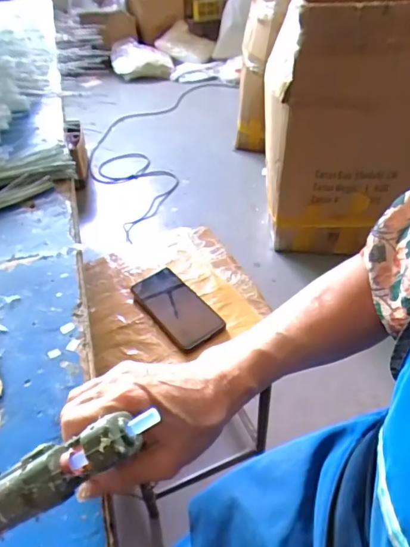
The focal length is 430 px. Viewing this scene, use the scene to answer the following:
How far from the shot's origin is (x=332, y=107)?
3.623 feet

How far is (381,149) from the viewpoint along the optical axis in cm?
114.7

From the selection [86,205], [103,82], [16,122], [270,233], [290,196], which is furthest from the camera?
[103,82]

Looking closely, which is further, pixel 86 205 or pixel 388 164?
pixel 86 205

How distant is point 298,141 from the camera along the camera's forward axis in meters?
1.203

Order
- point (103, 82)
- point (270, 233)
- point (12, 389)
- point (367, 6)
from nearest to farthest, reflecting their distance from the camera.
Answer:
point (12, 389) < point (367, 6) < point (270, 233) < point (103, 82)

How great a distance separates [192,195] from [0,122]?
1.105m

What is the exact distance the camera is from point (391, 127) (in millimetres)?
1088

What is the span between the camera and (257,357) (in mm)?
308

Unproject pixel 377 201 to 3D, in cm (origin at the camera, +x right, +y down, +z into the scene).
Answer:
(51.3, -21.4, 126.5)

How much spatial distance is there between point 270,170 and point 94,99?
1.727m

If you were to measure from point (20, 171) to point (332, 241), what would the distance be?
3.518 feet

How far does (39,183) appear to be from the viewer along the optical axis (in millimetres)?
569

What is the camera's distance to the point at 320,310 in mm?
345

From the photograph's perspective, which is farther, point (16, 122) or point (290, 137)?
point (290, 137)

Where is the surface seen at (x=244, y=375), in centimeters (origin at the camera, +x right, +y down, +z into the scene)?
(2.8, 7.2, 30.1)

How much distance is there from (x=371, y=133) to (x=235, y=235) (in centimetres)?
61.7

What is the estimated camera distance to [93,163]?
6.902 ft

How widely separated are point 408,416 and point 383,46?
93.9 cm

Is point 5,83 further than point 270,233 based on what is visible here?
No

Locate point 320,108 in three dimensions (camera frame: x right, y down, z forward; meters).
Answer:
(0.301, -0.430, 1.106)

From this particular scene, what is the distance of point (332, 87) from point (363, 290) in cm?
87.5

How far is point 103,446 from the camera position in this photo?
21.5 cm
